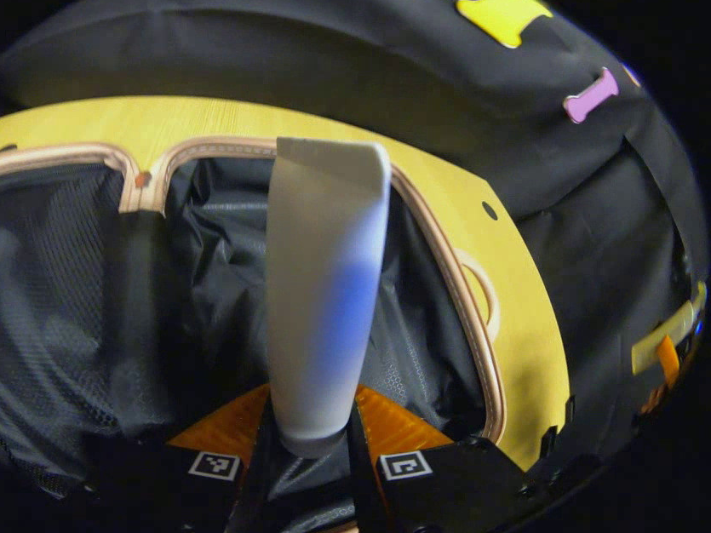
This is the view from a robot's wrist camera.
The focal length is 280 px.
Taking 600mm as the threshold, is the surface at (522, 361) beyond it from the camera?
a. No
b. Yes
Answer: a
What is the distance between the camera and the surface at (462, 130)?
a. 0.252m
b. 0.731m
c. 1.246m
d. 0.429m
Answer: d
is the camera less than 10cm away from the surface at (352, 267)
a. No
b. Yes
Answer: b
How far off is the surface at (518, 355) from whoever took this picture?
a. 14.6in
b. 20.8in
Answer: a
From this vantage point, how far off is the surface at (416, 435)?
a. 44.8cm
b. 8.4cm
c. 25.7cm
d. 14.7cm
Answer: b
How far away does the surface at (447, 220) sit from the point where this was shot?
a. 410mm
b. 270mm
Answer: a
